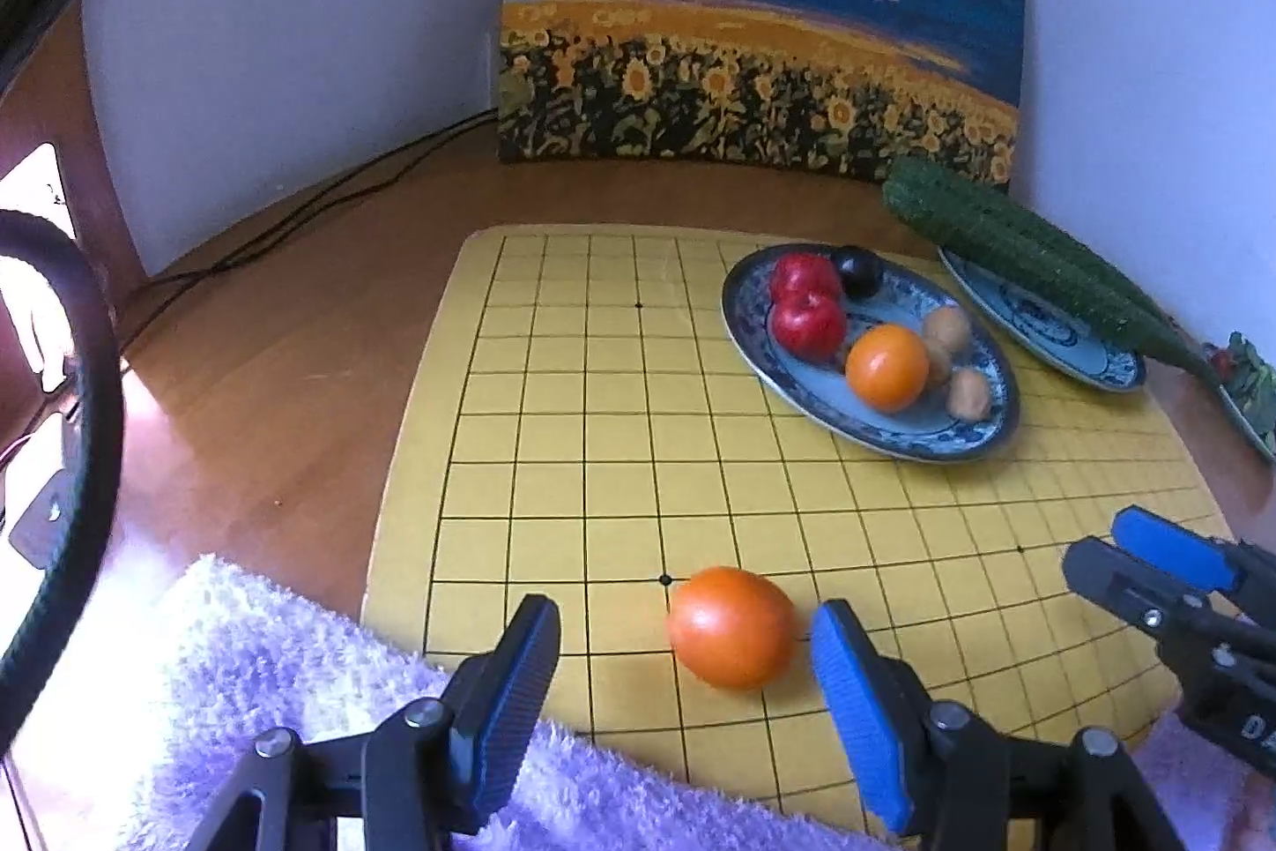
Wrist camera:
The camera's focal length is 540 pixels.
Operator: Give me the direct distance from the blue-patterned plate near (881, 440) to the orange-red round fruit near (730, 626). In inches, please. Roughly is fine.
Robot: 4in.
Operator: Which is nearer to the camera, would you say: the yellow grid board near (616, 440) or the purple towel near (616, 836)?
Robot: The purple towel.
Operator: Find the real distance, not the image one, between the purple towel near (616, 836) and the yellow grid board near (616, 440). In inches, please. Roughly is fine.
Robot: 5in.
Operator: What's the z-distance of the blue-patterned plate near (881, 440) from the camera, in inches? Roughly is fine.
Robot: 8in.
